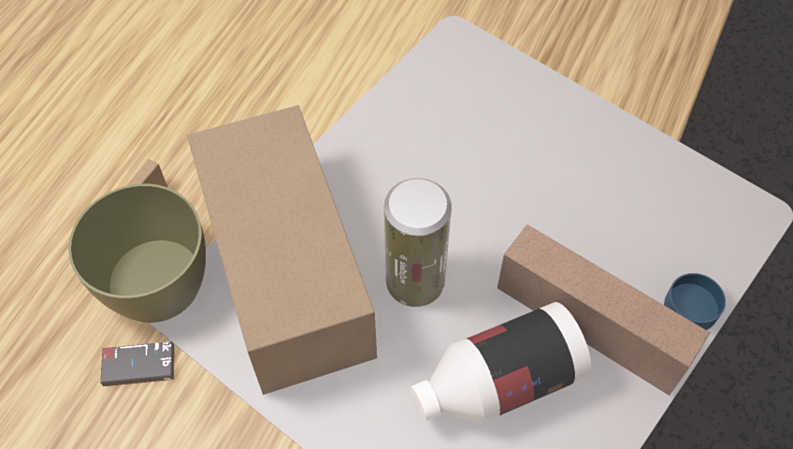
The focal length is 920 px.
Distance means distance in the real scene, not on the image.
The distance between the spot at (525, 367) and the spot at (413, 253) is 5 inches.
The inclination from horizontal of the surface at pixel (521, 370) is 31 degrees.
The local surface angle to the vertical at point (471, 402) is 31 degrees.
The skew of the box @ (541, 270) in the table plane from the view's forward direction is 54 degrees.
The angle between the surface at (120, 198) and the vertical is 2 degrees.
